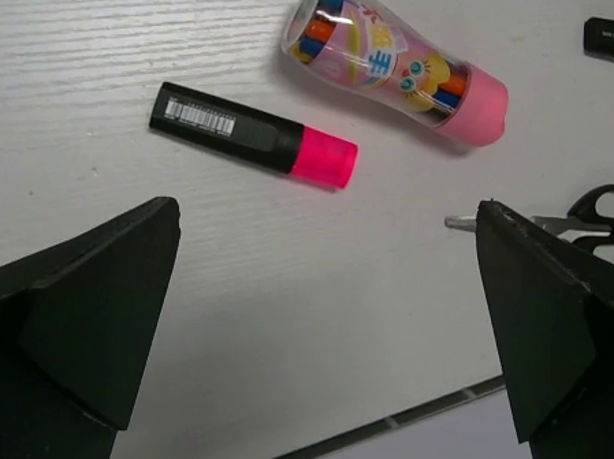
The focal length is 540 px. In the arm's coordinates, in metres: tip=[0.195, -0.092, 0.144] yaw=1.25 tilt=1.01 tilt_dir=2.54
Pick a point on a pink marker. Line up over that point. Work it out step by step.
Pink marker: at (253, 135)
Where the gripper would land: (226, 198)
Gap right in the picture ≈ 0.009 m
Gap up in the picture ≈ 0.030 m
Picture right, in the arm's axes = (cos(yaw), sin(yaw)) = (cos(1.25), sin(1.25)) = (0.315, 0.949)
Picture up, in the arm's axes = (-sin(yaw), cos(yaw)) = (-0.949, 0.315)
Move = gap right × picture right + gap up × picture up = 0.009 × (0.315, 0.949) + 0.030 × (-0.949, 0.315) = (-0.026, 0.018) m
Goal = tip + move = (0.195, -0.092) + (-0.026, 0.018) = (0.169, -0.074) m
Length of the move = √((-0.026)² + 0.018²) = 0.032 m
Lined up already (within 0.02 m)? 0.032 ≥ 0.02, so no
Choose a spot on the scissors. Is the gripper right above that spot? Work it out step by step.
Scissors: at (587, 223)
Where the gripper would land: (226, 198)
Gap right in the picture ≈ 0.238 m
Gap up in the picture ≈ -0.018 m
Picture right, in the arm's axes = (cos(yaw), sin(yaw)) = (cos(1.25), sin(1.25)) = (0.315, 0.949)
Picture up, in the arm's axes = (-sin(yaw), cos(yaw)) = (-0.949, 0.315)
Move = gap right × picture right + gap up × picture up = 0.238 × (0.315, 0.949) + (-0.018) × (-0.949, 0.315) = (0.092, 0.220) m
Goal = tip + move = (0.195, -0.092) + (0.092, 0.220) = (0.287, 0.128) m
Length of the move = √(0.092² + 0.220²) = 0.238 m
Lined up (within 0.02 m)? 0.238 ≥ 0.02, so no
